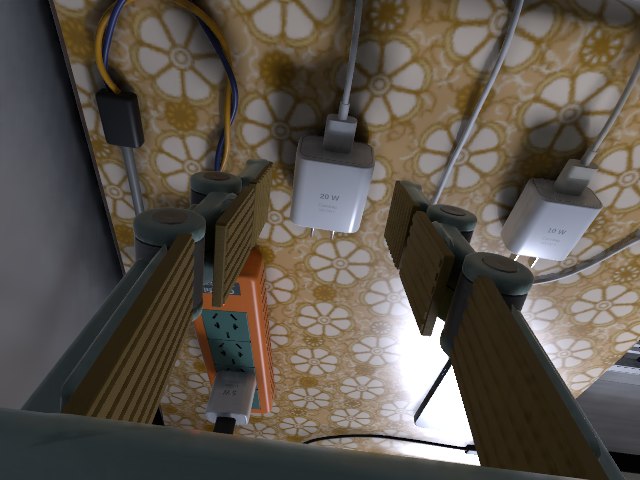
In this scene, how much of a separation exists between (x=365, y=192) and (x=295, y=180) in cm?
3.9

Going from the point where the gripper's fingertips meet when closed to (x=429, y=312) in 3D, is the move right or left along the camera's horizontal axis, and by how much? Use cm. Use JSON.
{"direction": "right", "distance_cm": 3.3}

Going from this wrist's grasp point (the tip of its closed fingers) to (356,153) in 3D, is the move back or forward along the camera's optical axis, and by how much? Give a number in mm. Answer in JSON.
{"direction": "forward", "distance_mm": 22}

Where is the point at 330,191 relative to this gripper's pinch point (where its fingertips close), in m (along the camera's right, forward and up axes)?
(0.001, 0.024, 0.014)

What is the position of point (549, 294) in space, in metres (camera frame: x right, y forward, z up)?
(0.168, 0.302, -0.040)

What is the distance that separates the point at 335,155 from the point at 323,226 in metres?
0.044

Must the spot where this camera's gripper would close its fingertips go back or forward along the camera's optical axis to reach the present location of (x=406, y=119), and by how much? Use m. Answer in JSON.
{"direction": "forward", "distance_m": 0.022}

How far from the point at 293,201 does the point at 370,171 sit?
1.85 inches

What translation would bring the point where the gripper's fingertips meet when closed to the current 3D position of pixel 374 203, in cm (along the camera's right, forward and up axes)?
(2.9, 6.0, 1.1)

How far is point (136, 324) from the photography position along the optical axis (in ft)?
0.260

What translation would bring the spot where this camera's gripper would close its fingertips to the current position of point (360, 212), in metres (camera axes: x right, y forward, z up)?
(0.018, 0.034, 0.003)

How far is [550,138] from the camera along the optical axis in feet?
0.731

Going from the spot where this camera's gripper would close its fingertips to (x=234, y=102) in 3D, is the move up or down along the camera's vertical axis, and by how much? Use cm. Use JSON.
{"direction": "up", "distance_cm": 6.0}

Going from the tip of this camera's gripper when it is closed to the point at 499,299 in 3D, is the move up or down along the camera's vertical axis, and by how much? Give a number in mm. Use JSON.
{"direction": "down", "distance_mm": 28}

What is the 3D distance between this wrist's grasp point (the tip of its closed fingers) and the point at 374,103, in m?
0.067

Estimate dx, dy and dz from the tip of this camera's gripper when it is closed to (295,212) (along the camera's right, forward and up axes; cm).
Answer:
(-1.9, 3.6, 0.4)

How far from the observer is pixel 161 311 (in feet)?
0.311

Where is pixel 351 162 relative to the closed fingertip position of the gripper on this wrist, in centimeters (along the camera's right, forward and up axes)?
(1.1, 1.4, 2.8)

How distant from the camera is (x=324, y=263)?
0.297 m

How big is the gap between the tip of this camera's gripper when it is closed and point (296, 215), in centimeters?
4.1
